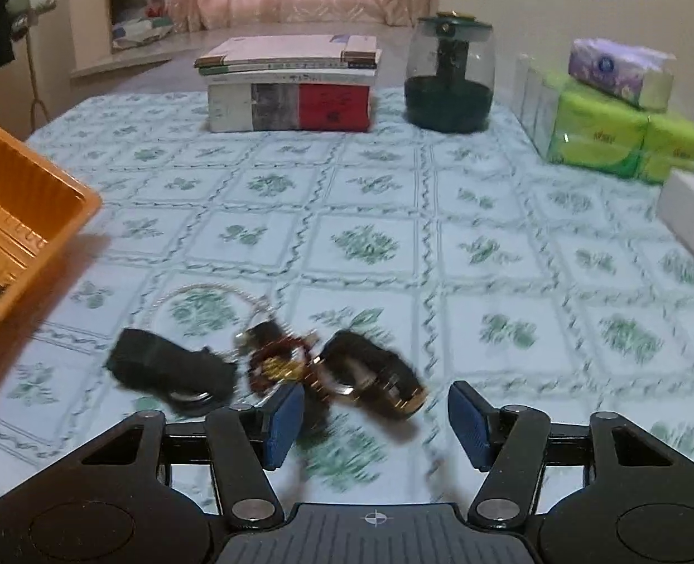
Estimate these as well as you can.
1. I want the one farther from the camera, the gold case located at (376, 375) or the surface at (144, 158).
The surface at (144, 158) is further away.
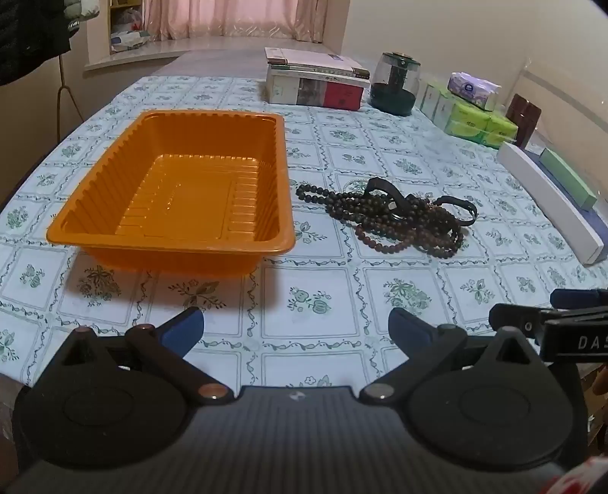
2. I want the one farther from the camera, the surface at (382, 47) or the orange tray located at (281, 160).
The surface at (382, 47) is further away.
